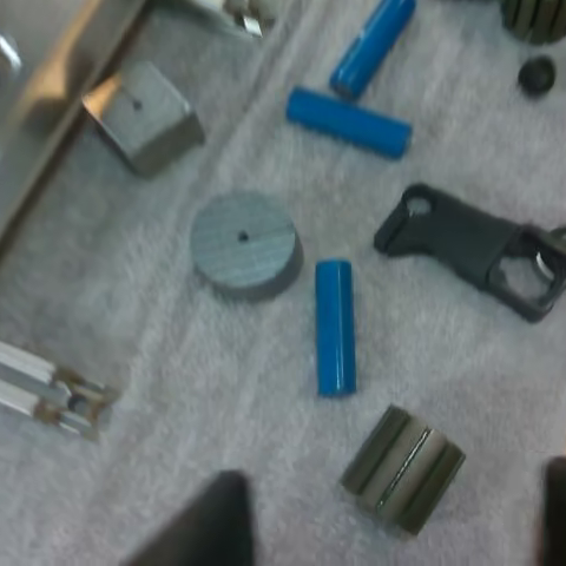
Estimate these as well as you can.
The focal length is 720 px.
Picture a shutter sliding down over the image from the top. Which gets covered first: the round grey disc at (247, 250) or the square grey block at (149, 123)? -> the square grey block
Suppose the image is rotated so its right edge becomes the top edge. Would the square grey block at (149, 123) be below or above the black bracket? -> below
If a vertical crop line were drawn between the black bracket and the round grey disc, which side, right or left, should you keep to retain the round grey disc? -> left
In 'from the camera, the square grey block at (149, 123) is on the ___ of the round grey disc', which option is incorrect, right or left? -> right
